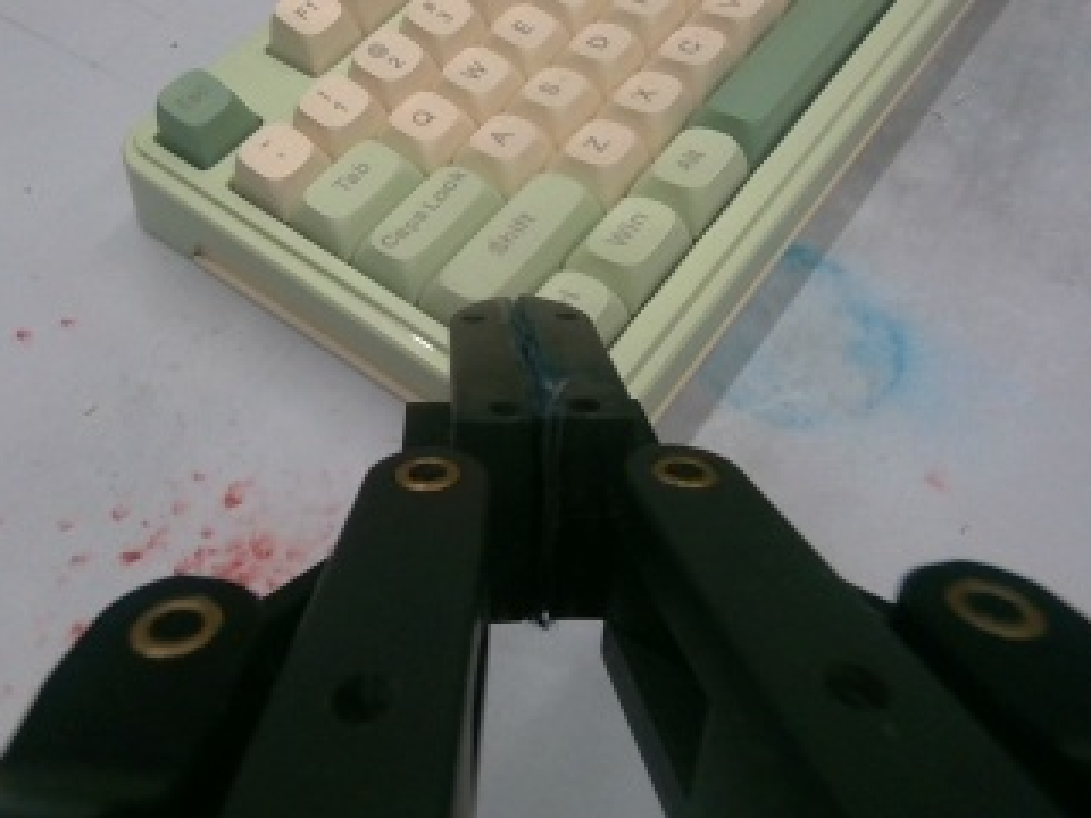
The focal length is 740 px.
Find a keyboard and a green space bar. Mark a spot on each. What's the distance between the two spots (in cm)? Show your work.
Keyboard: at (427, 158), depth ~ 16.5 cm
Green space bar: at (751, 110), depth ~ 16.0 cm
Gap in the image plane ~ 7.1 cm
Depth gap = 16.5 - 16.0 = 0.5 cm
Distance = sqrt(gap in the image plane**2 + depth gap**2) = sqrt(7.1**2 + 0.5**2) = 7.1 cm
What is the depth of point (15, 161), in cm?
23.0
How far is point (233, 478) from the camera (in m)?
0.164
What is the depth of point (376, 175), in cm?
16.0
